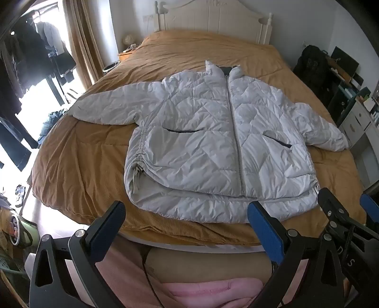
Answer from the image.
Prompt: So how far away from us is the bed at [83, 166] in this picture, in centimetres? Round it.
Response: 36

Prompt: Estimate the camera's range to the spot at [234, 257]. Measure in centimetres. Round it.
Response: 30

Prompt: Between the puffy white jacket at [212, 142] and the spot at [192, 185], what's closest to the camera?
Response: spot at [192, 185]

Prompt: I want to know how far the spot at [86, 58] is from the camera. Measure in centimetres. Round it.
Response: 132

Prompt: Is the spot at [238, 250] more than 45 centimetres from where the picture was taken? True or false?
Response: False.

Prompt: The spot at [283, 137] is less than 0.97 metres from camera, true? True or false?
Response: True.

